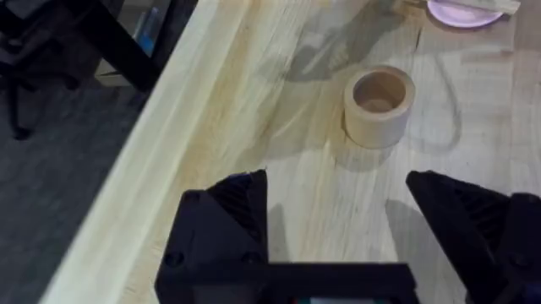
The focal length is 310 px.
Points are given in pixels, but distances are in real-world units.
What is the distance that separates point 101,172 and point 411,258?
1555 millimetres

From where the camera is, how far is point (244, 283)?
0.096m

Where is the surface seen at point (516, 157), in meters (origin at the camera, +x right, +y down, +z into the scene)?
(0.220, 0.002, 0.271)

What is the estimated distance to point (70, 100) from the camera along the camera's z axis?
1.770m

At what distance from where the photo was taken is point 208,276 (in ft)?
0.340

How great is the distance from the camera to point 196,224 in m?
0.134

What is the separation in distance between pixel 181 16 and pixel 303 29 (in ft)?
5.623

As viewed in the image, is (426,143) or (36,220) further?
(36,220)

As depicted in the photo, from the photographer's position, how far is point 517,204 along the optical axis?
150mm

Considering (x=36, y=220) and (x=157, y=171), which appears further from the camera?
(x=36, y=220)

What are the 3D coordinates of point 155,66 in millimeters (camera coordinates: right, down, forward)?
(-549, -432, 1496)

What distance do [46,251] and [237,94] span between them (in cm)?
149.3

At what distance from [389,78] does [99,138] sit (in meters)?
1.647

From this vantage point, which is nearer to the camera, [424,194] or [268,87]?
[424,194]

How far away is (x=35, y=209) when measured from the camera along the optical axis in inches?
59.22

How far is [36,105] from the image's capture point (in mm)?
1826

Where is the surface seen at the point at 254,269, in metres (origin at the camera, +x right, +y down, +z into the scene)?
(-0.004, 0.038, 0.102)

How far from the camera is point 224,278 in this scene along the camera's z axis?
99mm

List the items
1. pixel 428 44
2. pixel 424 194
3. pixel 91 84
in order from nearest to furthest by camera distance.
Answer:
pixel 424 194, pixel 428 44, pixel 91 84

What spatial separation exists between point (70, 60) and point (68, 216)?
104.8 cm

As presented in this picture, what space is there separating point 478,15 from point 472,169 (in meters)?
0.178

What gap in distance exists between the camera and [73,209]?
145.0 centimetres

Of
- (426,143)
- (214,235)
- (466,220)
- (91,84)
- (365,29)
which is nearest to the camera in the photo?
(214,235)
